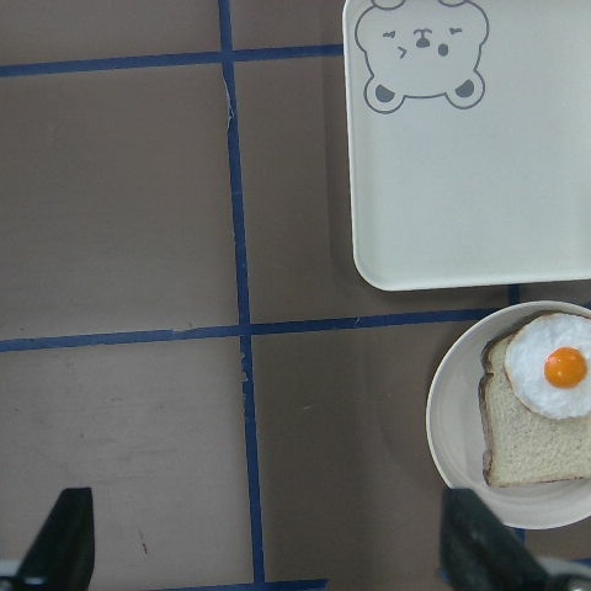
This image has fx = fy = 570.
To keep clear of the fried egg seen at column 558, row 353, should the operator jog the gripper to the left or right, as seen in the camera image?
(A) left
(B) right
A

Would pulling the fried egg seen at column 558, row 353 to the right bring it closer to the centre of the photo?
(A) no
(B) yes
A

